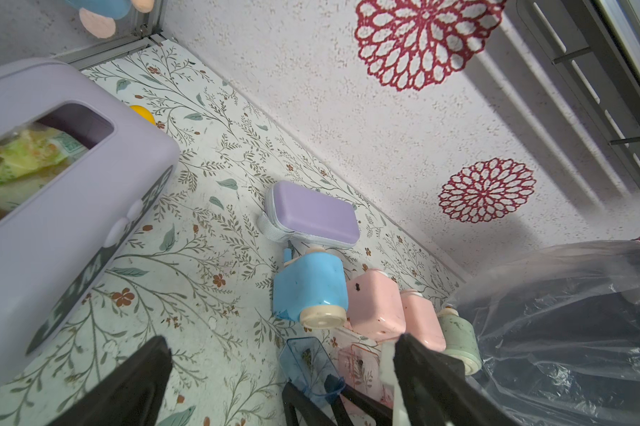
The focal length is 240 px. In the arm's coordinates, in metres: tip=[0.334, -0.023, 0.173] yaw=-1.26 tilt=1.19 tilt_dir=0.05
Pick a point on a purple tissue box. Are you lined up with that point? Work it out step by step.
Purple tissue box: at (36, 222)
Going straight down, the gripper lands at: (184, 377)
Error right in the image ≈ -0.112 m
Error up in the image ≈ 0.052 m
Image right, in the arm's axes = (cos(yaw), sin(yaw)) = (cos(-1.26), sin(-1.26)) = (0.306, -0.952)
Image up, in the arm's axes = (-sin(yaw), cos(yaw)) = (0.952, 0.306)
Move = error right * image right + error up * image up = -0.112 * (0.306, -0.952) + 0.052 * (0.952, 0.306) = (0.015, 0.123) m
Goal = tip + move = (0.334, -0.023) + (0.015, 0.123) = (0.349, 0.100) m
Distance to move = sqrt(0.015^2 + 0.123^2) = 0.124 m
Lined up (within 0.02 m)? 0.124 >= 0.02, so no
